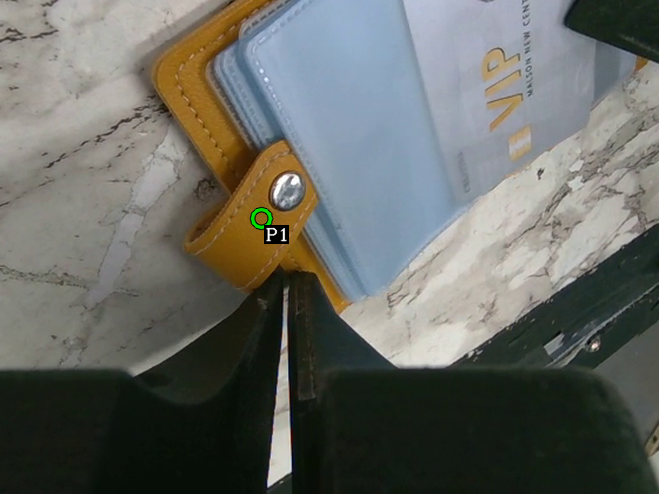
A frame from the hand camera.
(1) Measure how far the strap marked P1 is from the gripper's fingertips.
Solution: 38 mm.
